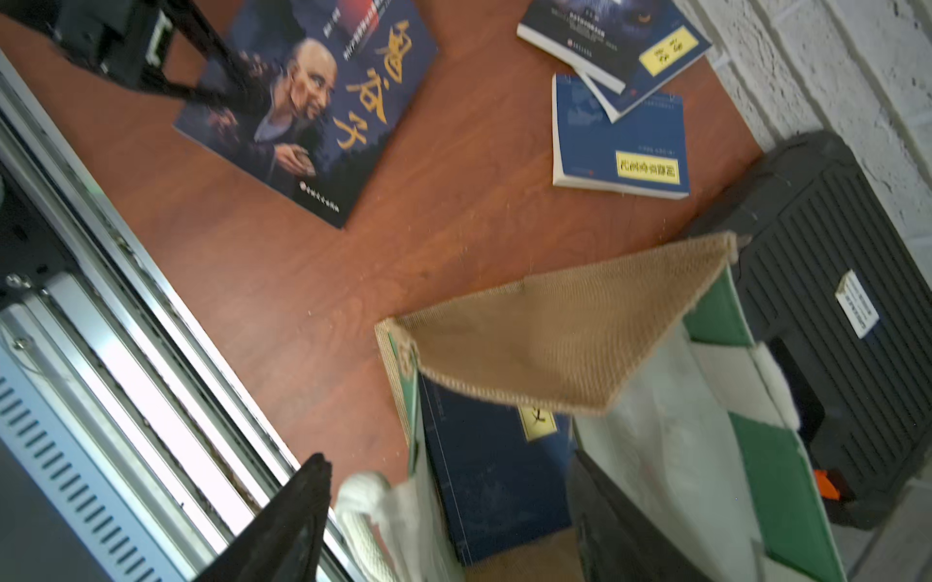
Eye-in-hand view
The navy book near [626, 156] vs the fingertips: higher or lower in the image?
higher

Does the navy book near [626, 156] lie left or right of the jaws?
right

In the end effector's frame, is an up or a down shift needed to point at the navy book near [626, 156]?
up

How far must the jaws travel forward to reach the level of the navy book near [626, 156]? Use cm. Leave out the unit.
37.1

